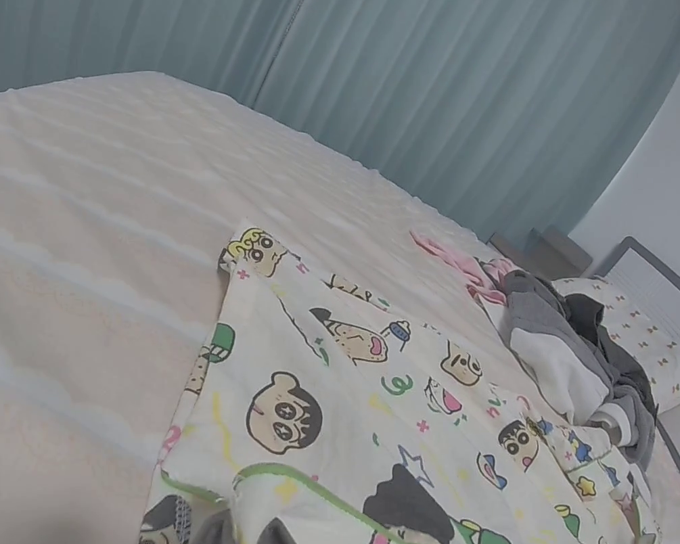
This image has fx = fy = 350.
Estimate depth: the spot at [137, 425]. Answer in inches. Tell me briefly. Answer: The spot at [137, 425] sits 4.5 inches from the camera.
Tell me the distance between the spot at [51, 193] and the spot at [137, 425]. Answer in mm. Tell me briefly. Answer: From the spot at [51, 193] to the spot at [137, 425] it is 201 millimetres.
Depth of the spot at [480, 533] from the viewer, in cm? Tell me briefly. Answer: From where the picture was taken, the spot at [480, 533] is about 16.3 centimetres away.
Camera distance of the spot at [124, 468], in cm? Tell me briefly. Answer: The estimated depth of the spot at [124, 468] from the camera is 9.7 centimetres.
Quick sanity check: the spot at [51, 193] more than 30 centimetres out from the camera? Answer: nope
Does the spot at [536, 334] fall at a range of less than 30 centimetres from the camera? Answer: nope
